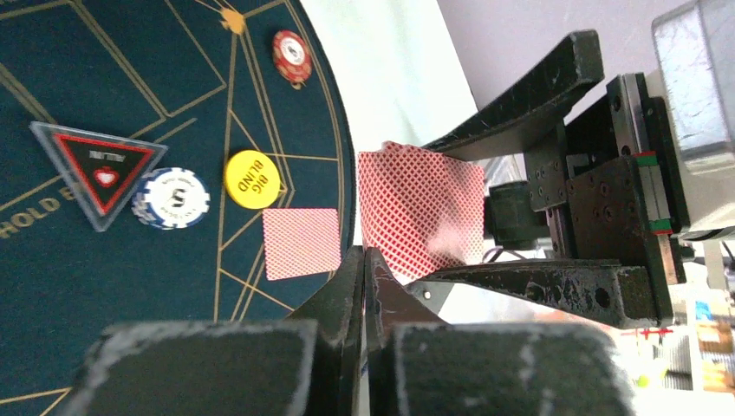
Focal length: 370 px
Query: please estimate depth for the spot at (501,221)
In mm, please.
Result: approximately 470 millimetres
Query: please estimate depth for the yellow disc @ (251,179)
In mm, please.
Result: approximately 316 millimetres
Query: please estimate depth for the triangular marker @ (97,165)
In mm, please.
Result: approximately 233 millimetres
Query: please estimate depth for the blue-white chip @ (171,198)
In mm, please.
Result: approximately 241 millimetres
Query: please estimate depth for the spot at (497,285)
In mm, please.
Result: approximately 179 millimetres
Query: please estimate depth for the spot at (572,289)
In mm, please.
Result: approximately 148 millimetres
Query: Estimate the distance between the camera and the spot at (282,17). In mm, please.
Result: approximately 370 millimetres
